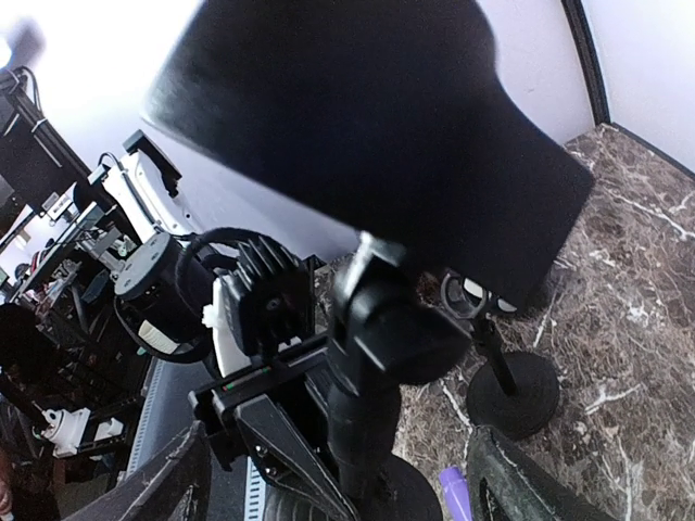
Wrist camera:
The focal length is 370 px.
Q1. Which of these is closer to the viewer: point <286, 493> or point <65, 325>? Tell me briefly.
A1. Going with point <286, 493>.

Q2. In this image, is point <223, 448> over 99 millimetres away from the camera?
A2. yes

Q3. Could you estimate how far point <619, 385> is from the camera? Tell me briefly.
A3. It's about 312 millimetres away.

